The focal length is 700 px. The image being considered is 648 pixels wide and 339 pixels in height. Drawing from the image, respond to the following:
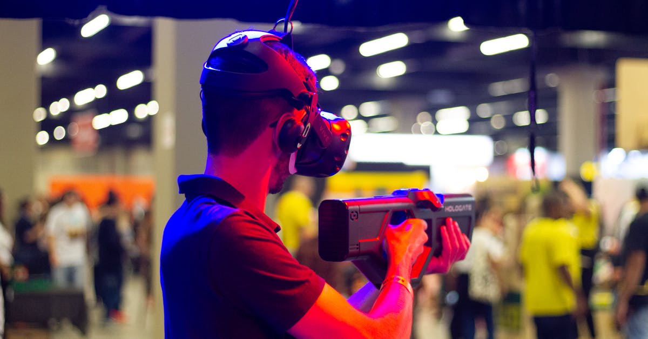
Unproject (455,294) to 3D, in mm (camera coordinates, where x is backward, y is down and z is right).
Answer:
(-6629, 1184, 1243)

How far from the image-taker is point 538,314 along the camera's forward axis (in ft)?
17.3

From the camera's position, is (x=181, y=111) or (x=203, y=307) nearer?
(x=203, y=307)

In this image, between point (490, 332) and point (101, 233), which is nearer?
point (490, 332)

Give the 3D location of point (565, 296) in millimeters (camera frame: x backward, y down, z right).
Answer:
(-5219, 940, 1798)

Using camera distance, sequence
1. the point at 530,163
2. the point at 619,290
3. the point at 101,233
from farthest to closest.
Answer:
1. the point at 101,233
2. the point at 619,290
3. the point at 530,163

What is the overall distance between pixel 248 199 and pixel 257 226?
93 millimetres

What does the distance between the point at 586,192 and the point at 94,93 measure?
491 inches

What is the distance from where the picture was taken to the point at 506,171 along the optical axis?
26.3 metres

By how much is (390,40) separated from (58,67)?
7047mm

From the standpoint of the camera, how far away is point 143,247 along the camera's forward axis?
449 inches

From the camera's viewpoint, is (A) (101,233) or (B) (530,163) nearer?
(B) (530,163)

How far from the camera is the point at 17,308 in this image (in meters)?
6.49

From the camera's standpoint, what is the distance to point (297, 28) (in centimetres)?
717

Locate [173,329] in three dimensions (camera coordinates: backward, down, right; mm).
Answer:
(-1176, 268, -253)

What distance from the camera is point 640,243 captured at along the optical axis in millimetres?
4727

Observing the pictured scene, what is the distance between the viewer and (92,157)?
2939 centimetres

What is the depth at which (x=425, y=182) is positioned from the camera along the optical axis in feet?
39.6

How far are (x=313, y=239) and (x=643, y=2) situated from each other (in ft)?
7.61

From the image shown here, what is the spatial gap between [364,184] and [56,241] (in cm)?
490

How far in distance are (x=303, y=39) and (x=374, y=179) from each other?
2.59m

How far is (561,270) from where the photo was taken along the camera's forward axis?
5.23 metres

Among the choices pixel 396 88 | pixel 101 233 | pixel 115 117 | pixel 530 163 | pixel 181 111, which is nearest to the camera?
pixel 530 163
